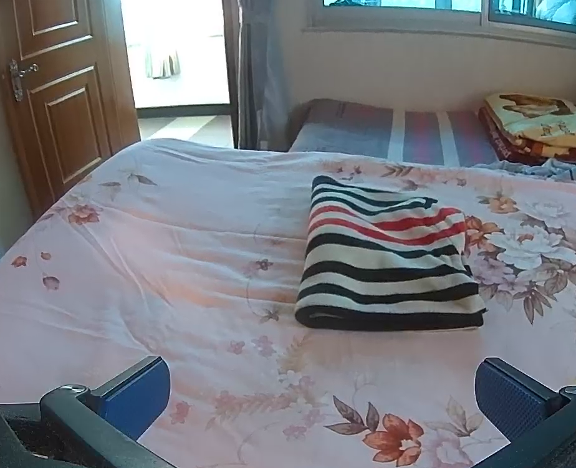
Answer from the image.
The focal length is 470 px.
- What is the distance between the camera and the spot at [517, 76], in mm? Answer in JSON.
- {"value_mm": 1940}
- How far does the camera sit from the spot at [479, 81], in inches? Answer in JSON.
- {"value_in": 78.6}
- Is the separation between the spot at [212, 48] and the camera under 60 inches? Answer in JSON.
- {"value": false}
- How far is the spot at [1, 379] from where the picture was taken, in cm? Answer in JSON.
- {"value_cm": 41.6}
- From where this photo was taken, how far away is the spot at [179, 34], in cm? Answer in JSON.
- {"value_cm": 352.1}
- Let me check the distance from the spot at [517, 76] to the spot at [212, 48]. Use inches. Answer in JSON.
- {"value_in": 95.3}
